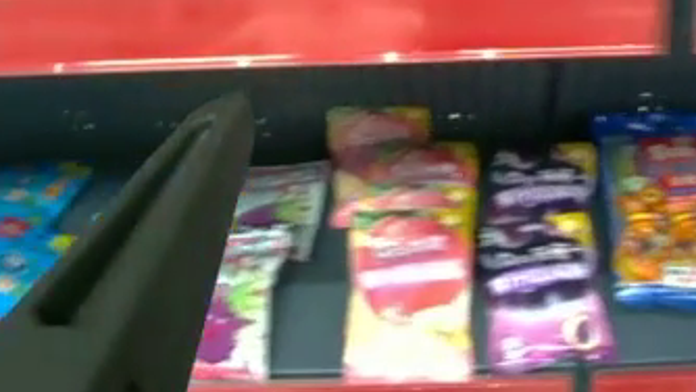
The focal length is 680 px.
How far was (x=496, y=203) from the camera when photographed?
703mm

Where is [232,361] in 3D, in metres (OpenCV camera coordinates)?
(-0.098, 0.145, 0.645)

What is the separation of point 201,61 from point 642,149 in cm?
52.0

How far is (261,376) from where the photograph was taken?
0.636 m

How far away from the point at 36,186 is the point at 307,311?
36.0 centimetres

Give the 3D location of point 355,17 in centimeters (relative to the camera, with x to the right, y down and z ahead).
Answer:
(0.4, -7.9, 30.5)

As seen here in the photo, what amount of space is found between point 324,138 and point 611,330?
0.385 meters

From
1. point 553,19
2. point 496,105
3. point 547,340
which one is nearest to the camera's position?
point 553,19

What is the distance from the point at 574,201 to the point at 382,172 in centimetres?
20.6

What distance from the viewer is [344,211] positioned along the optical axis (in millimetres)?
727

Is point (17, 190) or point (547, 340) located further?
point (17, 190)

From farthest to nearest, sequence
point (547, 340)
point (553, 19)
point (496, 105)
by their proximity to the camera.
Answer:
point (496, 105), point (547, 340), point (553, 19)

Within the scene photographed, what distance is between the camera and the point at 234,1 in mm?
310

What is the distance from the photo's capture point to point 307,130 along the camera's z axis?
2.648 feet

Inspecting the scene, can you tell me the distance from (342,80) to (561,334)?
13.82 inches

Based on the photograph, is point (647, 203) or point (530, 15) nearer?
point (530, 15)

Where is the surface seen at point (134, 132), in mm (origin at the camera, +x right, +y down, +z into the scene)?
(-242, -75, 848)

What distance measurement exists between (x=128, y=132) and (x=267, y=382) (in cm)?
36.5

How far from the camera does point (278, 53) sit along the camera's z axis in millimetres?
318

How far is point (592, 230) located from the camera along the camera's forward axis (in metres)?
0.662

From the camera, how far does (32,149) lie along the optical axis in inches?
34.84

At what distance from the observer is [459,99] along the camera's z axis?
74.4 centimetres

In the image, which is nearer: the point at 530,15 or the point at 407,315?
the point at 530,15
